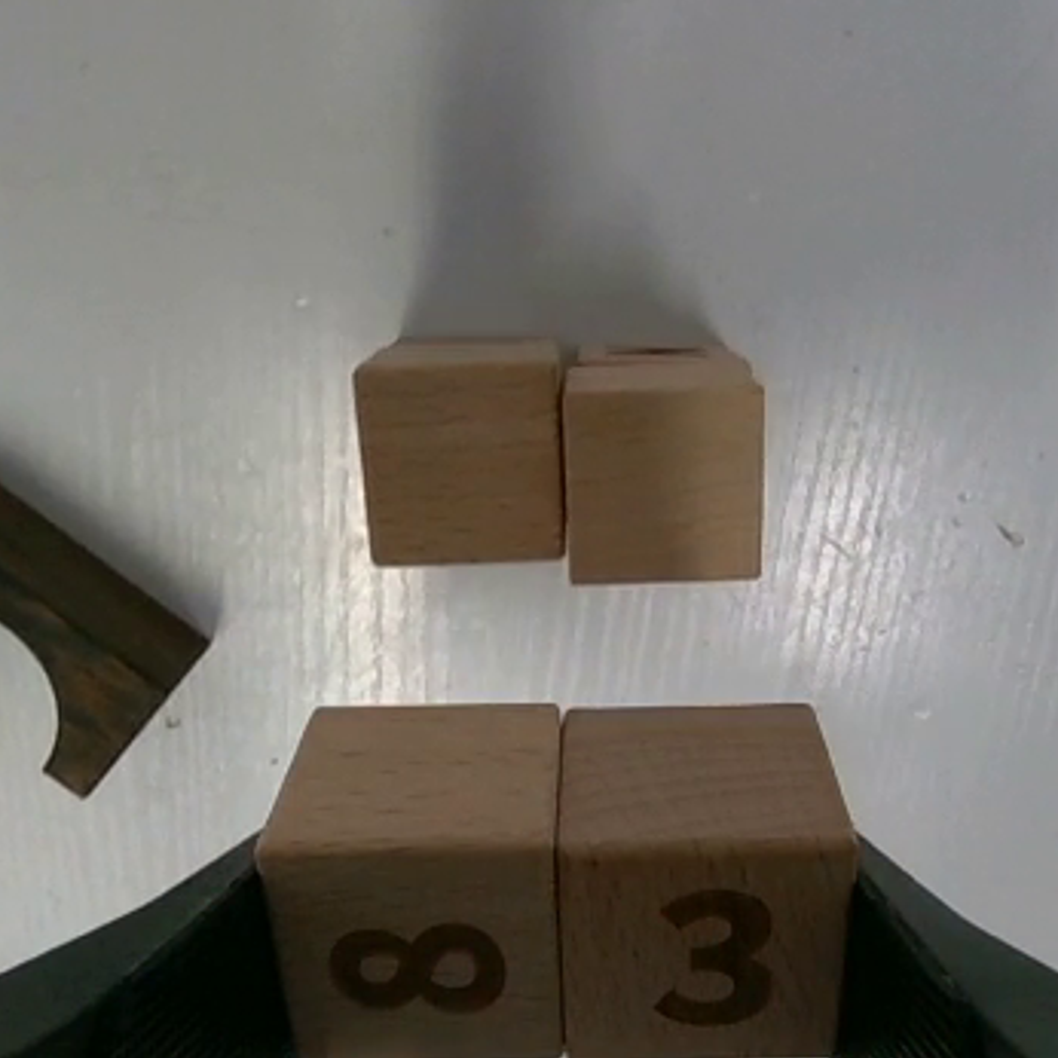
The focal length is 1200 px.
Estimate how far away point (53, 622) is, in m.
0.214
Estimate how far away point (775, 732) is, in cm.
13.6
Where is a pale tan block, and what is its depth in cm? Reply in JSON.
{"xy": [454, 417], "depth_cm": 17.4}
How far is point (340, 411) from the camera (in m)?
0.231
